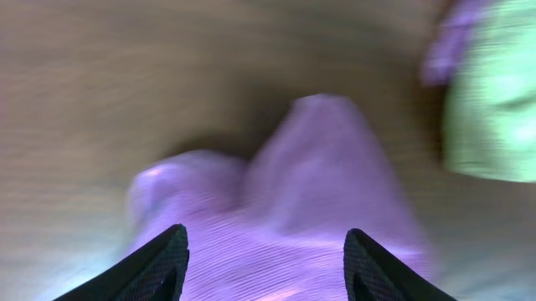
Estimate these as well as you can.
I need to move sideways to line up with the green cloth @ (490,114), and the move is 163 mm right.
To bring the tool in line with the purple cloth @ (444,62), nudge it right.
The distance from the camera to the purple cloth @ (444,62) is 220 mm.
In tool coordinates, the vertical delta from the gripper's pointing axis to the purple cloth @ (444,62) is 45 mm up.
